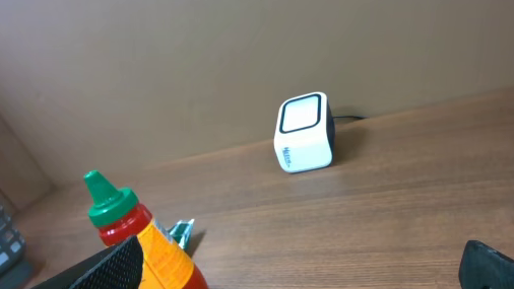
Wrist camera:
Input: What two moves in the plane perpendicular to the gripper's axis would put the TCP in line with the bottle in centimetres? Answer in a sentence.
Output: Jog 12.2 centimeters left and 18.5 centimeters down.
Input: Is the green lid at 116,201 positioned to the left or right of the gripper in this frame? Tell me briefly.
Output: left
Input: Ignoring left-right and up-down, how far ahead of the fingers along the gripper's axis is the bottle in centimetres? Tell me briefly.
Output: 15.0 centimeters more.
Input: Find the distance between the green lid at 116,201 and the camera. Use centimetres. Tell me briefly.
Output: Roughly 28.5 centimeters.
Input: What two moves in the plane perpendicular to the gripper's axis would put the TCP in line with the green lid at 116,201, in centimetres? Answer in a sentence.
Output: It's 16.2 centimeters left and 10.0 centimeters down.
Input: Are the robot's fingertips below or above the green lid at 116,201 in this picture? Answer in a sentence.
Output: In the picture, the robot's fingertips are below the green lid at 116,201.
